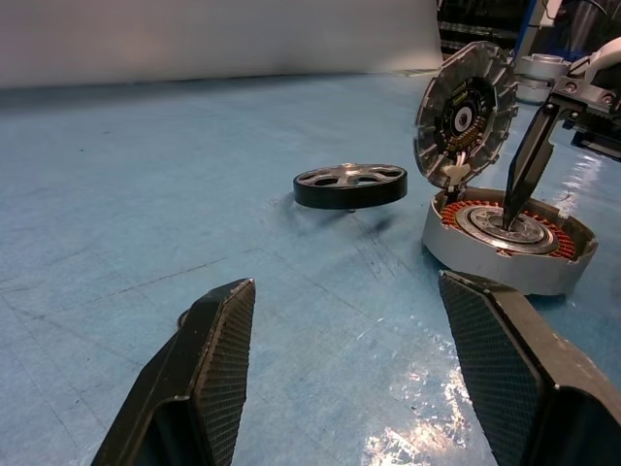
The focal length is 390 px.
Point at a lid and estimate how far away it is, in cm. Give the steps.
Location: (467, 111)
Opposite edges: (439, 186), (492, 44)
Span in the image = √((492 - 439)² + (186 - 44)²) = 152 px
Actual span ≈ 8.9 cm
Distance = focal length · actual span / span in the image = 390 · 8.9 / 152 = 22.8 cm
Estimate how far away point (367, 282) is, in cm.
21.7
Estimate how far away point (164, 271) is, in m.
0.204
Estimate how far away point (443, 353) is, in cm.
17.8
